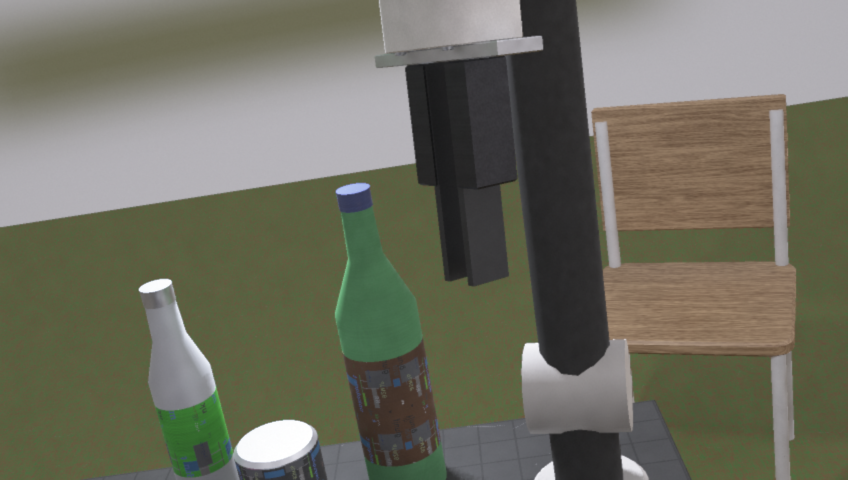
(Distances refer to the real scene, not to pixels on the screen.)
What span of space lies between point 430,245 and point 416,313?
315.8 cm

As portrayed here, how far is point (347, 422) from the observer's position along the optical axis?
108.12 inches

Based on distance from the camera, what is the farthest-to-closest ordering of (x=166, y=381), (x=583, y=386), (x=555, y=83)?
(x=166, y=381) > (x=583, y=386) > (x=555, y=83)

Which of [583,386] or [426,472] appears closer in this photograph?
[583,386]

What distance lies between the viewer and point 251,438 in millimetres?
843

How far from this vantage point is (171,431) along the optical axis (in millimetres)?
917

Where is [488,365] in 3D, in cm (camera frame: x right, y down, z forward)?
(19.8, 38.5, 293.6)

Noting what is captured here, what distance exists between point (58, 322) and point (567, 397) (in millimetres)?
3499

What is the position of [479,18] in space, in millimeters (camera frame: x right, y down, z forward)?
(22, -88, 381)

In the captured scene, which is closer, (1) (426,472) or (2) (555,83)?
(2) (555,83)

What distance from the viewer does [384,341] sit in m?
0.850

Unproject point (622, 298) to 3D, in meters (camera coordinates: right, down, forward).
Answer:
(0.445, 0.131, 2.145)

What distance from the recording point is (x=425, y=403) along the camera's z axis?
88.9cm

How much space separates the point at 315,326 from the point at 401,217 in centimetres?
114.1

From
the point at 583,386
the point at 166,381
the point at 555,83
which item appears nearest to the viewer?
the point at 555,83

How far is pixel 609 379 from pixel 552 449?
0.097 meters

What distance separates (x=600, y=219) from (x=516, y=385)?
1390 millimetres

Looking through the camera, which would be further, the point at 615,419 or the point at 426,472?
the point at 426,472

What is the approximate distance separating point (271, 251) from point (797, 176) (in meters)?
2.316

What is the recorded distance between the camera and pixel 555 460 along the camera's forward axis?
2.676 feet

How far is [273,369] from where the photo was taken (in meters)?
3.150

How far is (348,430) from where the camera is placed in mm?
2703

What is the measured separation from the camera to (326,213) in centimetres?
469.9
